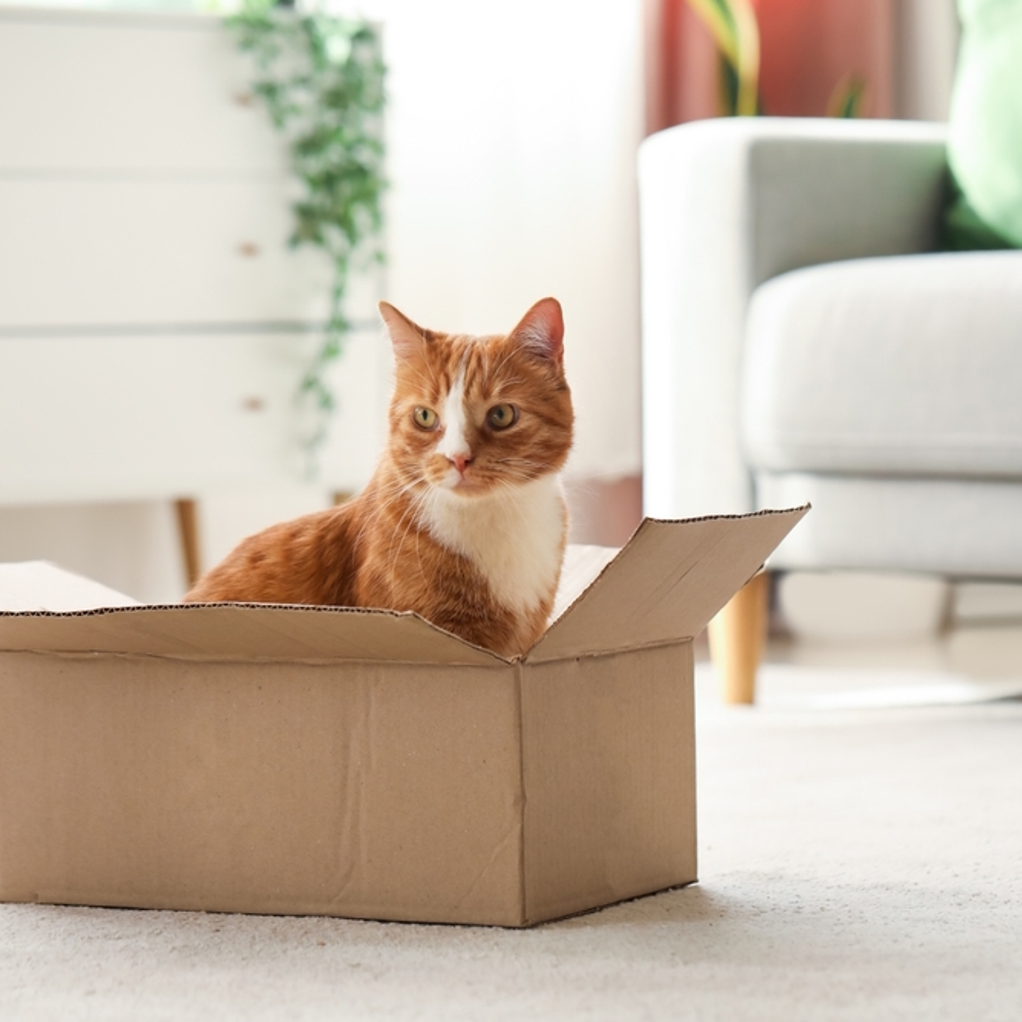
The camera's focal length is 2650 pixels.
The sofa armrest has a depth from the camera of 2.8 m.
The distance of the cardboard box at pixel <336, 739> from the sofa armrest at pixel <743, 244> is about 1.2 m.
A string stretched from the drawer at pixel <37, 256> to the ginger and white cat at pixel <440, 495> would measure 1.3 m.
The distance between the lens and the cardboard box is 1.7 m.
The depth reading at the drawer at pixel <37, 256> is 3.0 m.
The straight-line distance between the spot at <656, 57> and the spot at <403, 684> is 2.2 m.
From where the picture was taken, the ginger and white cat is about 1.8 m away.
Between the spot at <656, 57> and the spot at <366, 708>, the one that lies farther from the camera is the spot at <656, 57>.
